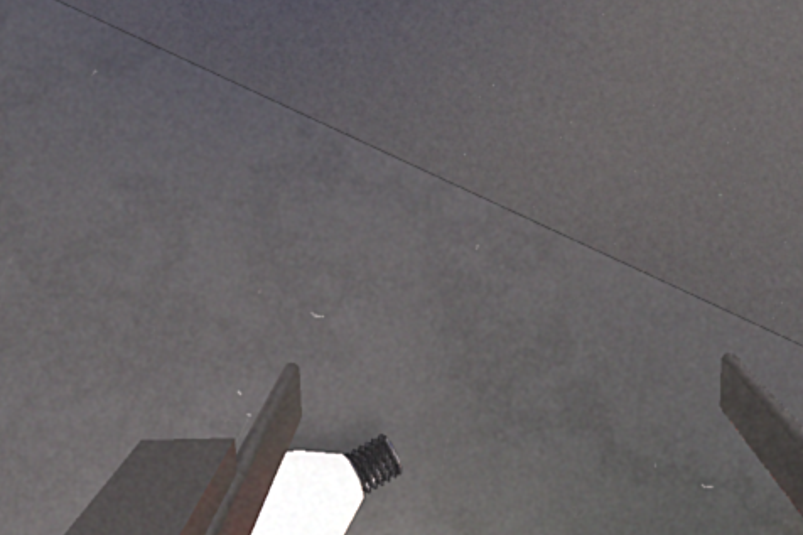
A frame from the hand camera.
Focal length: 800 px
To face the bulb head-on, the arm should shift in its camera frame down.
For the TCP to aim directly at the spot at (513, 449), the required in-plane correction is 2.7 centimetres right and 18.2 centimetres down.
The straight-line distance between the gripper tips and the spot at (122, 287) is 39.0 centimetres.
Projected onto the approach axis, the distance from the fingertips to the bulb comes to 23.4 centimetres.
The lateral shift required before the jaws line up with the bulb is 8.1 centimetres left.
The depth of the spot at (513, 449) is 50.6 centimetres.
